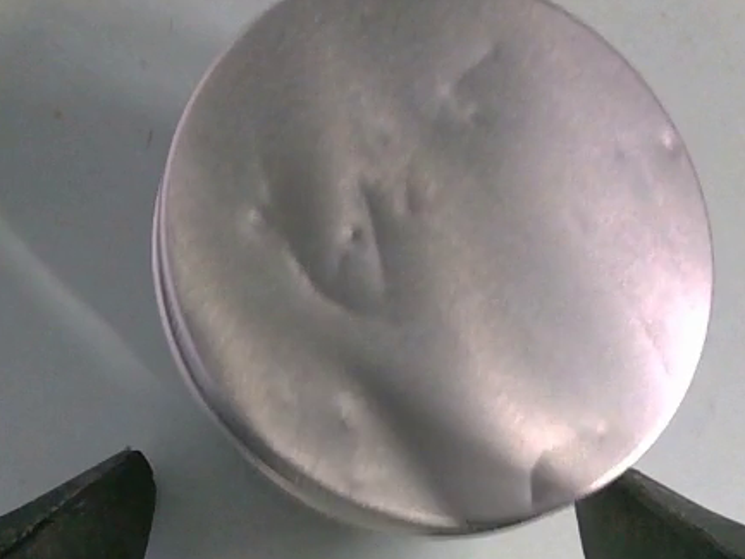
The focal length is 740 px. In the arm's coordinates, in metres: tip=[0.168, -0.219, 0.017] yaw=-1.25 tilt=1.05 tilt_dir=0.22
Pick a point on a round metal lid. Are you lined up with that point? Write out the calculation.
Round metal lid: at (436, 248)
Going straight down, the gripper lands at: (356, 471)
Error right in the image ≈ 0.002 m
Error up in the image ≈ 0.028 m
Image right, in the arm's axes = (cos(yaw), sin(yaw)) = (cos(-1.25), sin(-1.25)) = (0.315, -0.949)
Image up, in the arm's axes = (-sin(yaw), cos(yaw)) = (0.949, 0.315)
Move = error right * image right + error up * image up = 0.002 * (0.315, -0.949) + 0.028 * (0.949, 0.315) = (0.027, 0.007) m
New position = tip + move = (0.168, -0.219) + (0.027, 0.007) = (0.195, -0.212) m
Length of the move = sqrt(0.027^2 + 0.007^2) = 0.028 m
Lined up (within 0.02 m)? 0.028 >= 0.02, so no
